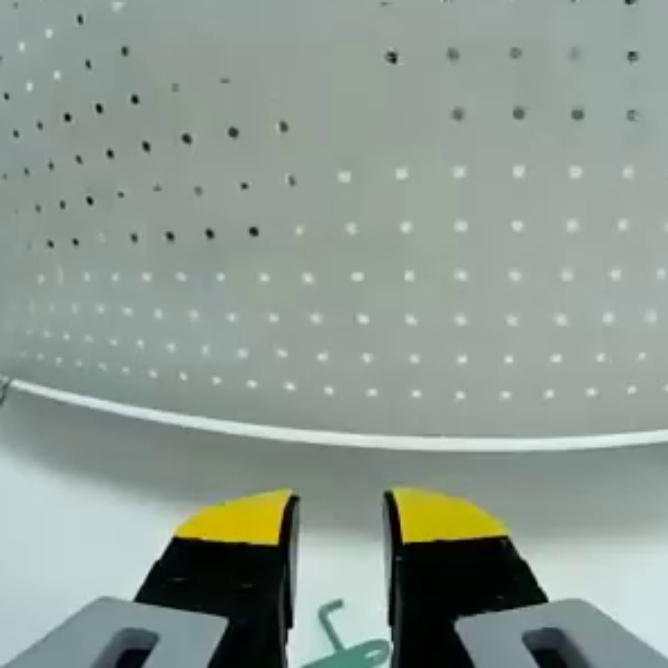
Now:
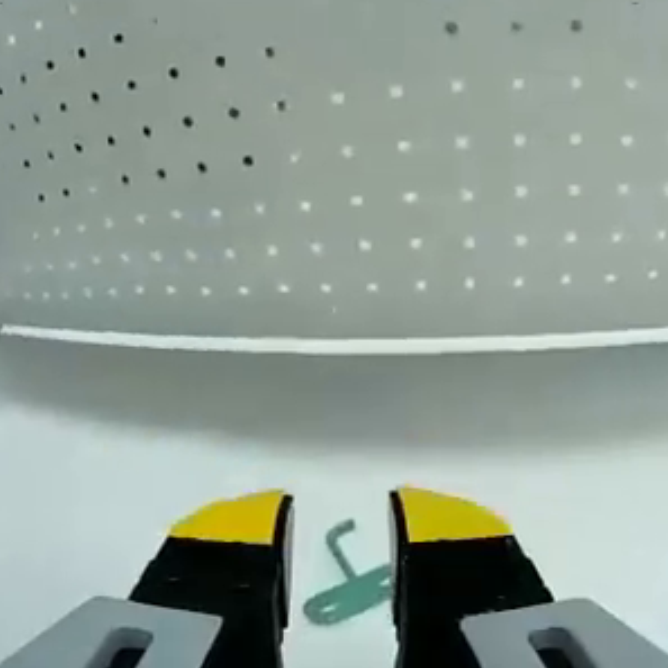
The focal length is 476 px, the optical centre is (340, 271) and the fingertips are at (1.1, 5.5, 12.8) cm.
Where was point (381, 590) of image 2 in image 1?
[366, 661]
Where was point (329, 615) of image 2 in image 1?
out of view
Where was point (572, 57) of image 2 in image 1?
[572, 147]
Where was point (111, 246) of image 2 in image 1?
[115, 298]
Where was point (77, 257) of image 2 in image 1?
[81, 304]
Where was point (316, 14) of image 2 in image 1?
[328, 96]
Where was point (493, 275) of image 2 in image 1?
[484, 352]
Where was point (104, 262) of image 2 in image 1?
[108, 312]
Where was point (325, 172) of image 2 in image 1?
[328, 246]
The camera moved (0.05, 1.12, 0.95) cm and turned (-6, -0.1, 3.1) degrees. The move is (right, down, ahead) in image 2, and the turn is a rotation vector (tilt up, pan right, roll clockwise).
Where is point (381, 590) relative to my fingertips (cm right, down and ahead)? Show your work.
Same point in image 1: (366, 661)
Lens distortion: too large to triangulate
Depth by eye ~ 15.6 cm
Right of the camera ~ 1.6 cm
Down from the camera ~ 12.5 cm
From the fingertips = (right, down, depth) - fingertips = (1.6, 12.5, 15.6) - (1.1, 5.5, 12.8) = (0.5, 7.0, 2.8) cm
If I closed now, would that point be between the fingertips? no
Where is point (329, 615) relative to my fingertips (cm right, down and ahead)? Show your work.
Same point in image 1: out of view, so can't triangulate
Depth by eye ~ 15.1 cm
Right of the camera ~ -0.4 cm
Down from the camera ~ 13.5 cm
From the fingertips = (right, down, depth) - fingertips = (-0.4, 13.5, 15.1) - (1.1, 5.5, 12.8) = (-1.5, 8.0, 2.3) cm
If I closed now, would that point be between the fingertips? no
